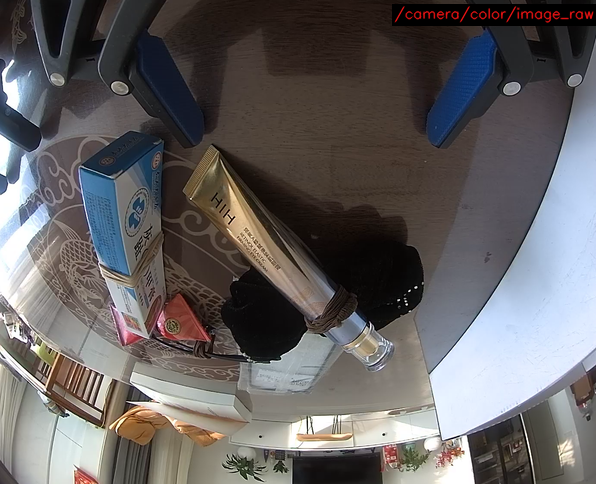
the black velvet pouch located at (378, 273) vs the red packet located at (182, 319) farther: red packet
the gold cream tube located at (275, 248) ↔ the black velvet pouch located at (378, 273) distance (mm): 57
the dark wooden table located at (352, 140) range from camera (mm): 119
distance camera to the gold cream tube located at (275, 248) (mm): 128
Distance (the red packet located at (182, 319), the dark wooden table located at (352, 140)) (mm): 187
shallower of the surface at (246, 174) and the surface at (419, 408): surface at (246, 174)
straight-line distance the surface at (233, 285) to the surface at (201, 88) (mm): 113
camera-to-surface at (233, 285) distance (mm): 160
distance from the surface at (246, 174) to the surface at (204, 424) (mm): 506
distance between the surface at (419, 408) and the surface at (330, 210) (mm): 3098
